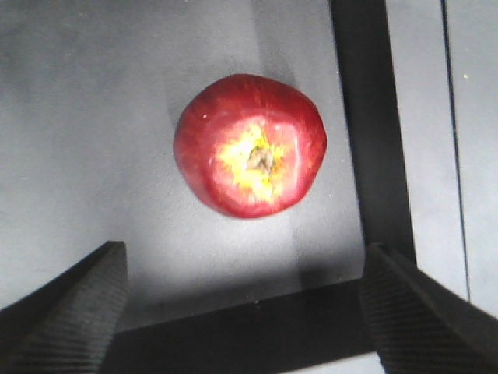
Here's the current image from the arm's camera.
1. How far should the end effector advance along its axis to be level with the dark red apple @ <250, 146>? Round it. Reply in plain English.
The approach depth from the fingertips to the dark red apple @ <250, 146> is about 6 cm.
